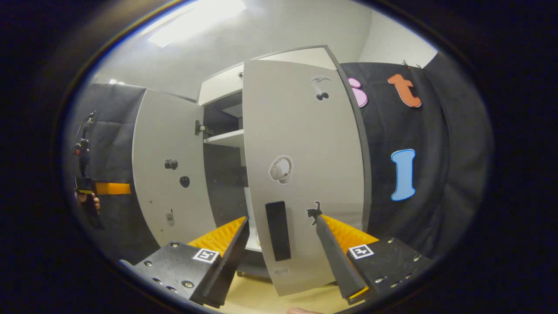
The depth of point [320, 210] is 24.1cm.
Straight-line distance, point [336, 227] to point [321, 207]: 13.7cm.
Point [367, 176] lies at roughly 27.3cm from the camera.
